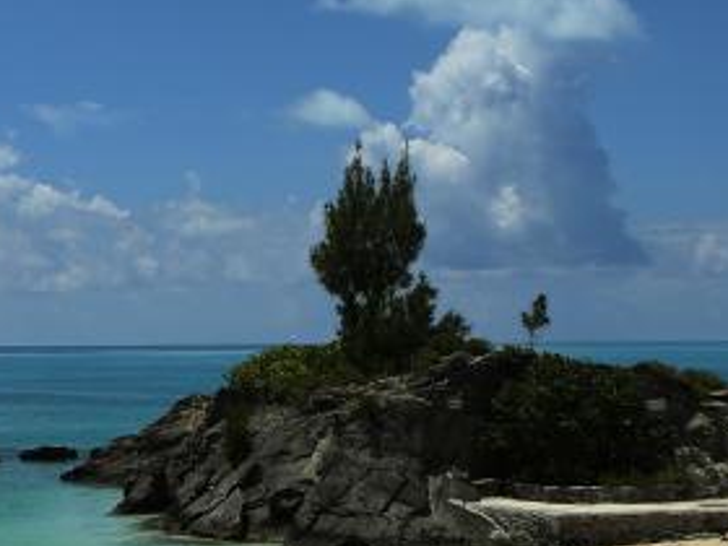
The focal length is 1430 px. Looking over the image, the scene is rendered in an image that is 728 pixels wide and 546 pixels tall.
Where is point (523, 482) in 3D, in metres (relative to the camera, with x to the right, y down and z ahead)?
(4.94, 6.68, 46.86)

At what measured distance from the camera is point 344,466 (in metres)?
44.8

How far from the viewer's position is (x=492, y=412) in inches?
1902

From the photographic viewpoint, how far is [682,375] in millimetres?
52418

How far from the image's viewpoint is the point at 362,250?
6133cm

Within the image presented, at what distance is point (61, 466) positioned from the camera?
75.9 meters

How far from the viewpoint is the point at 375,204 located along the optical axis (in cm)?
6131

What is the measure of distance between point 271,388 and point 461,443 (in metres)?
11.4

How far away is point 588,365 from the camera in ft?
167

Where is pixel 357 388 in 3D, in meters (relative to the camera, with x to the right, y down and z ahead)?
(-0.33, 4.03, 50.14)

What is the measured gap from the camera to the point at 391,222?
61.0m

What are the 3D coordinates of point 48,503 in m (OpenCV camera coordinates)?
(-12.95, 9.47, 57.56)

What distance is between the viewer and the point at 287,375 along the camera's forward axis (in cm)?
5755
